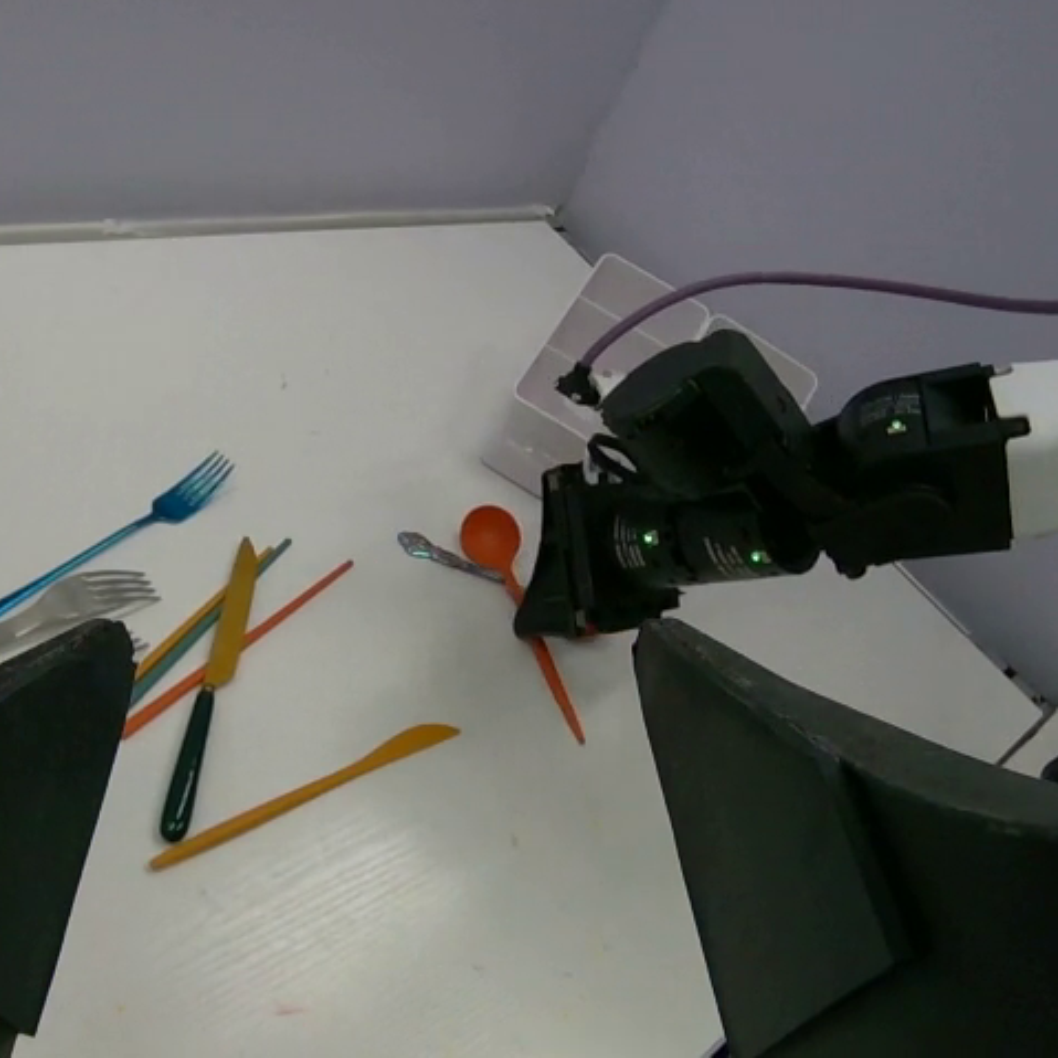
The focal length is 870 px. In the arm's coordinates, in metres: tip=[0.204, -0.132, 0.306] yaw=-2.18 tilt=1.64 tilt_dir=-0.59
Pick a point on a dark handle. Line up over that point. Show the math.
Dark handle: pixel (175, 824)
Going straight down, the gripper lands at: (173, 1046)
Offset right in the image ~ -0.016 m
Offset up in the image ~ 0.091 m
Image right, in the arm's axes = (cos(yaw), sin(yaw)) = (cos(-2.18), sin(-2.18)) = (-0.572, -0.820)
Image up, in the arm's axes = (-sin(yaw), cos(yaw)) = (0.820, -0.572)
Move = offset right * image right + offset up * image up = -0.016 * (-0.572, -0.820) + 0.091 * (0.820, -0.572) = (0.084, -0.039) m
Target = tip + move = (0.204, -0.132) + (0.084, -0.039) = (0.288, -0.171) m
Distance to move = sqrt(0.084**2 + (-0.039)**2) = 0.093 m
Lined up before the move (within 0.02 m)? 0.093 >= 0.02, so no
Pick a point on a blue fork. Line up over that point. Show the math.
Blue fork: pixel (199, 484)
Going straight down, the gripper lands at: (173, 1046)
Offset right in the image ~ -0.042 m, after correcting for the viewing angle (in raw pixels, the point is right of the landing spot)
Offset up in the image ~ 0.317 m
Image right, in the arm's axes = (cos(yaw), sin(yaw)) = (cos(-2.18), sin(-2.18)) = (-0.572, -0.820)
Image up, in the arm's axes = (-sin(yaw), cos(yaw)) = (0.820, -0.572)
Move = offset right * image right + offset up * image up = -0.042 * (-0.572, -0.820) + 0.317 * (0.820, -0.572) = (0.284, -0.147) m
Target = tip + move = (0.204, -0.132) + (0.284, -0.147) = (0.488, -0.279) m
Distance to move = sqrt(0.284**2 + (-0.147)**2) = 0.320 m
Lined up before the move (within 0.02 m)? 0.320 >= 0.02, so no
